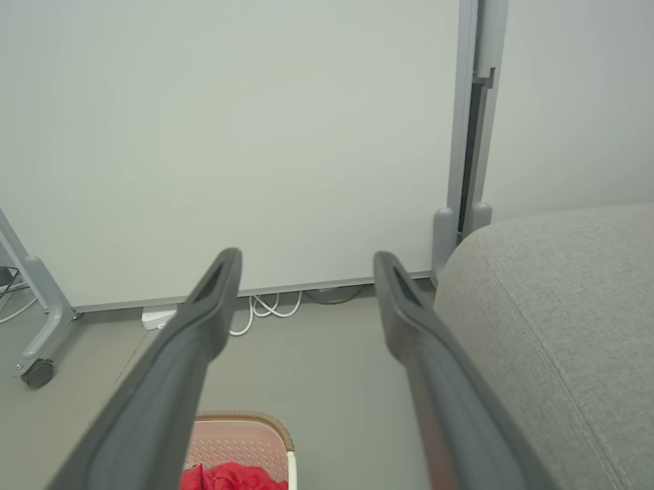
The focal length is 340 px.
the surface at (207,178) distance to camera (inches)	25.4
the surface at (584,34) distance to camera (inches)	21.3
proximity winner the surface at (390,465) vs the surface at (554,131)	surface at (390,465)
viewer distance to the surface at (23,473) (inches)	21.2
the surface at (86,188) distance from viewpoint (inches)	25.4
